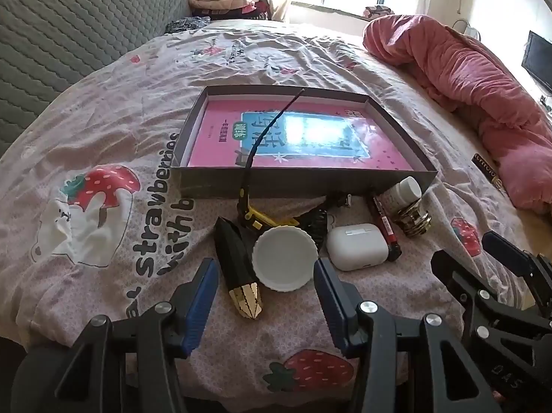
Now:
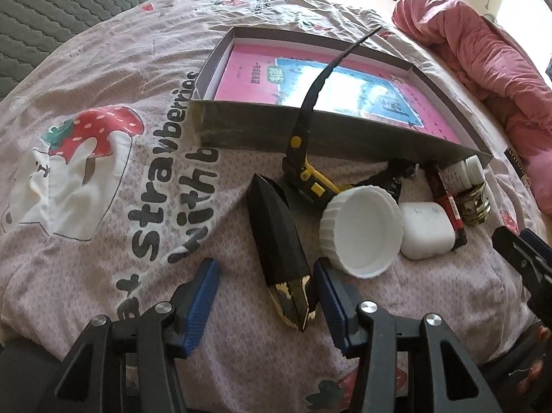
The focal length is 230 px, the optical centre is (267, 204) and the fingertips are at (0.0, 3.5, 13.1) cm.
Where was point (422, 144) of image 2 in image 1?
[358, 176]
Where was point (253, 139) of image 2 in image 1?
[219, 190]
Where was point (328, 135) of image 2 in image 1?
[274, 182]
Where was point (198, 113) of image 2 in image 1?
[177, 176]
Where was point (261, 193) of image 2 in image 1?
[222, 230]
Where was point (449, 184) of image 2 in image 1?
[385, 206]
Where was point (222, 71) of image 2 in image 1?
[197, 133]
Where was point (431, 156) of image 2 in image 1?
[369, 184]
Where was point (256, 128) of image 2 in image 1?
[221, 183]
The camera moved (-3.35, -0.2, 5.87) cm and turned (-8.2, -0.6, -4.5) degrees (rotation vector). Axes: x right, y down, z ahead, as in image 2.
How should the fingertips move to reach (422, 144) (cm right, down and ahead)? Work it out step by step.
Match in image 1: (358, 176)
Lens distortion: too large to triangulate
Depth ~ 15.1 cm
Right of the camera ~ 12.5 cm
Down from the camera ~ -4.8 cm
Offset = (right, down, depth) - fingertips = (12.5, -4.8, 15.1) - (0.0, 3.5, 13.1) = (12.5, -8.3, 2.0) cm
If I closed now, would that point be between the fingertips? no
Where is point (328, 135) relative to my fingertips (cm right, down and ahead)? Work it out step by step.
Match in image 1: (274, 182)
Lens distortion: too large to triangulate
Depth ~ 15.1 cm
Right of the camera ~ 4.2 cm
Down from the camera ~ -4.8 cm
Offset = (right, down, depth) - fingertips = (4.2, -4.8, 15.1) - (0.0, 3.5, 13.1) = (4.2, -8.3, 2.0) cm
If I closed now, would that point be between the fingertips? no
